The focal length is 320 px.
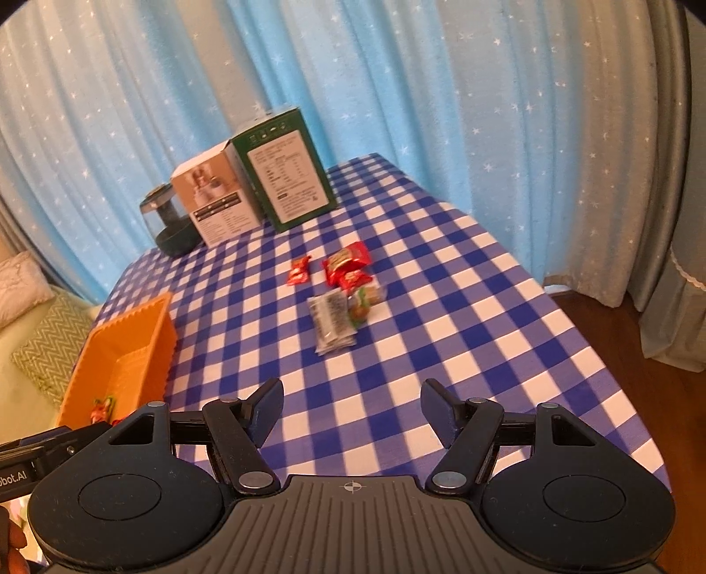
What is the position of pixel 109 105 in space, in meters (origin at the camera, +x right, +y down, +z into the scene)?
(-0.744, -0.611, 0.659)

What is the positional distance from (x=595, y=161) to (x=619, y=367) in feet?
2.359

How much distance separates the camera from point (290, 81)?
708 mm

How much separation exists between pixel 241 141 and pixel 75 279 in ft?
4.376

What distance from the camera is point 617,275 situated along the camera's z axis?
0.939 metres

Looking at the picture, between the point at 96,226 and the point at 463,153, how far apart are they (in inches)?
52.98

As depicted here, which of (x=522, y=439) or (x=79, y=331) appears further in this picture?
(x=79, y=331)

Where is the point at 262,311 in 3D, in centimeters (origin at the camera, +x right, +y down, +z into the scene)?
(-12.5, 0.8, 44.8)

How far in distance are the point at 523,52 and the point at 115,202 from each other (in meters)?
1.346

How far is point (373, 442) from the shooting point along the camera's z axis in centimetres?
26.7

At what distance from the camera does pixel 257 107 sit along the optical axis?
2.193ft

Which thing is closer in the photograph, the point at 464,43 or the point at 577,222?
the point at 464,43

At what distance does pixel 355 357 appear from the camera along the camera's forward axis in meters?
0.343

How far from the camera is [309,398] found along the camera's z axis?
322 millimetres

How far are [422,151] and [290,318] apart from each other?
25.97 inches

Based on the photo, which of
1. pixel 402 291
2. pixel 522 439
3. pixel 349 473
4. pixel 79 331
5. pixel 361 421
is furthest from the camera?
pixel 79 331

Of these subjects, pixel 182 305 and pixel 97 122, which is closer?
pixel 182 305

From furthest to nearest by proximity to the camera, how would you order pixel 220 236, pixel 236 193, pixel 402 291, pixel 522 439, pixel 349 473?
pixel 220 236 > pixel 236 193 > pixel 402 291 > pixel 349 473 > pixel 522 439

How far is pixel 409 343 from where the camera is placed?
332 millimetres

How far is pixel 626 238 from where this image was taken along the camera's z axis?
82.7 centimetres

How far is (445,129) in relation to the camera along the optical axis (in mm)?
749

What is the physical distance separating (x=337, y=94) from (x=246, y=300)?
1.806ft

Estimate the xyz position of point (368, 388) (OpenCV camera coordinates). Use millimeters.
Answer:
(15, 79, 310)
